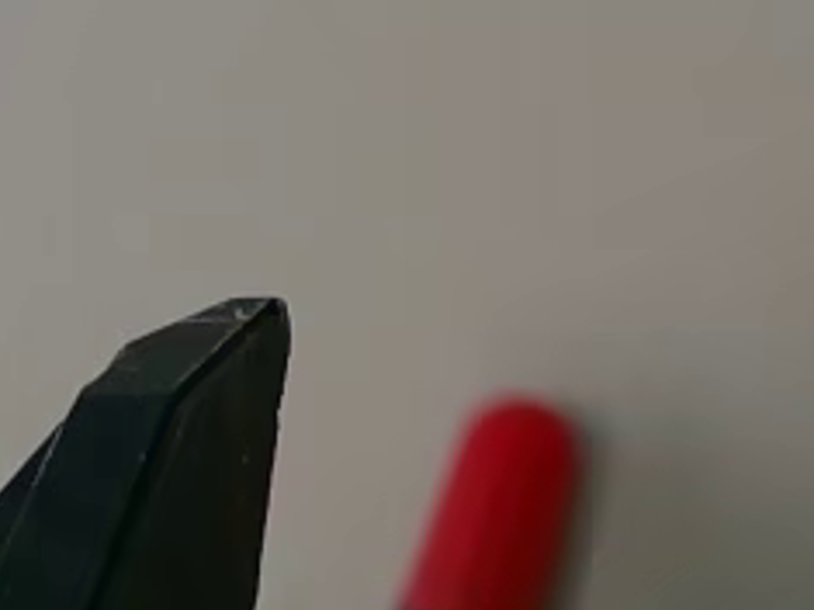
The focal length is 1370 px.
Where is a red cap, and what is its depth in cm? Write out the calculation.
Location: (479, 584)
Opposite edges: (436, 501), (562, 540)
Span in the image = √((562 - 436)² + (540 - 501)²) = 132 px
Physical span ≈ 1.7 cm
Distance from the camera = focal length × physical span / span in the image = 1370 × 1.7 / 132 = 17.6 cm
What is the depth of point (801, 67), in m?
0.21
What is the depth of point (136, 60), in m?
0.23
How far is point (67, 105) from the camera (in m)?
0.22
